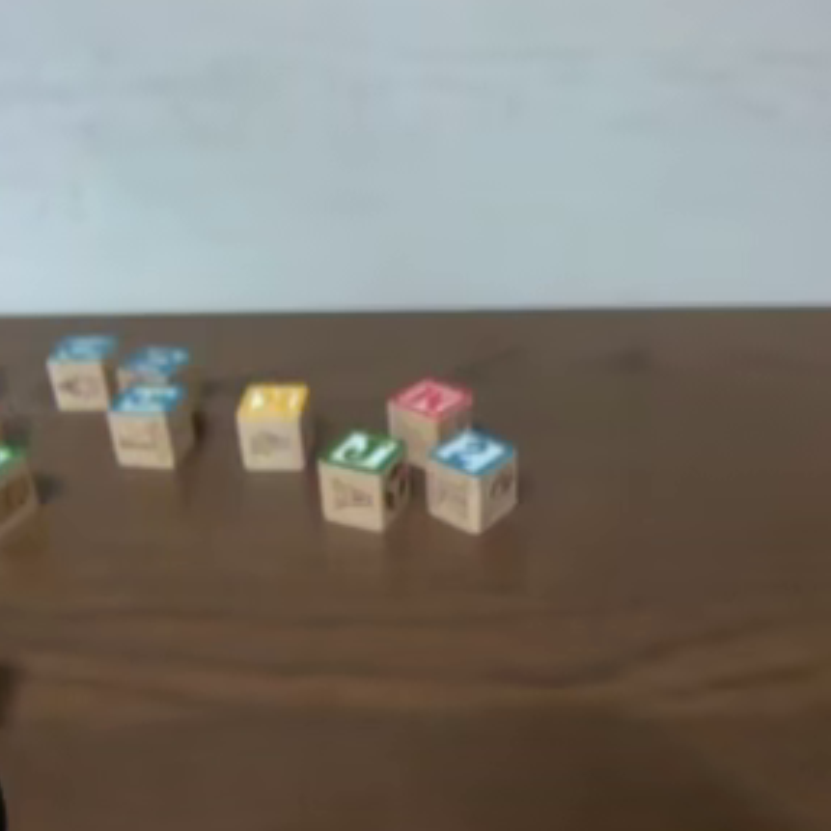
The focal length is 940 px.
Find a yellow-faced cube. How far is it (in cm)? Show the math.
Pixel: (276, 403)
Edges: (273, 386), (273, 470)
Size in pixels = 470 - 386 = 84 px
Real size ≈ 4.0 cm
Distance = focal length * real size / size in pixels = 940 * 4.0 / 84 = 44.8 cm
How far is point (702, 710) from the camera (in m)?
0.320
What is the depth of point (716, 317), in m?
0.604
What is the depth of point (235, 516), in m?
0.423
